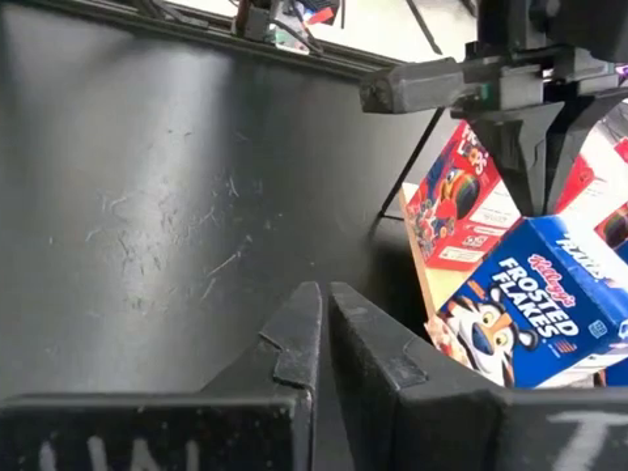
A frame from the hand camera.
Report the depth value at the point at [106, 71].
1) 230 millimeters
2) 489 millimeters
2
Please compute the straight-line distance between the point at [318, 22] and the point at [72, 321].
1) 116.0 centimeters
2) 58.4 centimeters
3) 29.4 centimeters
2
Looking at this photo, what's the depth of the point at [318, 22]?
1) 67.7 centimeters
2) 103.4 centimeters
1
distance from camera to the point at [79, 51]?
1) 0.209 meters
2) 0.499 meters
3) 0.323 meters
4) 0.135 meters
2
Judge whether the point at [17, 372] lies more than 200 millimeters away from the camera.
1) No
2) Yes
2
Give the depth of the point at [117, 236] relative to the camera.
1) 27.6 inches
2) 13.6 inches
2
